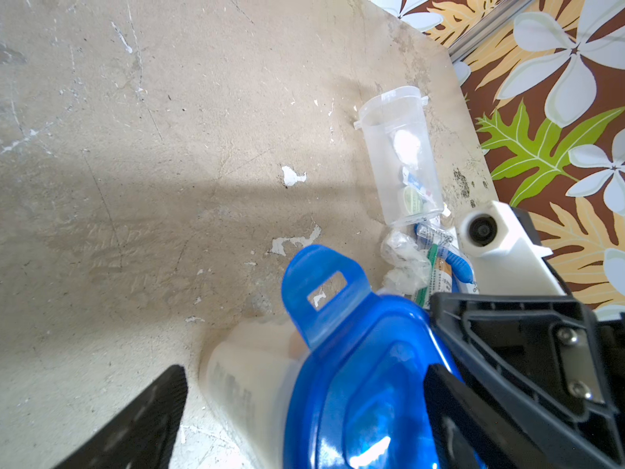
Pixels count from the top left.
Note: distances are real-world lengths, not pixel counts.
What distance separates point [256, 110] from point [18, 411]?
Approx. 26 cm

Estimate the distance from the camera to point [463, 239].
Approx. 20 cm

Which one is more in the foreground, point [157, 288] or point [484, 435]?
Point [484, 435]

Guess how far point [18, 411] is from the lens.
Approx. 14 cm

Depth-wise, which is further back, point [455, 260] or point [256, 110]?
Point [455, 260]

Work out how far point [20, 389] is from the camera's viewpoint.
Approx. 14 cm

